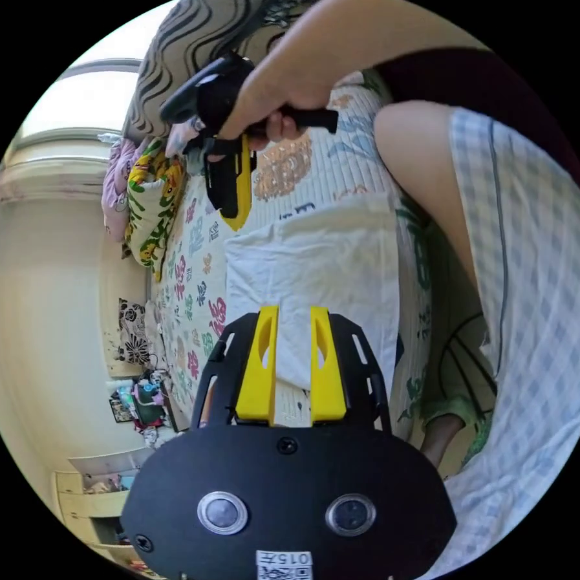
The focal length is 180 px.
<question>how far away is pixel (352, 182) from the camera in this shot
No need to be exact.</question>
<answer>31 cm</answer>
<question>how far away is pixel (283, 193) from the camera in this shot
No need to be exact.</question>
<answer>43 cm</answer>
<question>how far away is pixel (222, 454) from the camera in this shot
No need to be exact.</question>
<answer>4 cm</answer>
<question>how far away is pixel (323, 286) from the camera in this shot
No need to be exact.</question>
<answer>32 cm</answer>
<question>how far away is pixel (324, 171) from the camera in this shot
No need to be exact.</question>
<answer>35 cm</answer>
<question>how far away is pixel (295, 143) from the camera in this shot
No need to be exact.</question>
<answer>41 cm</answer>
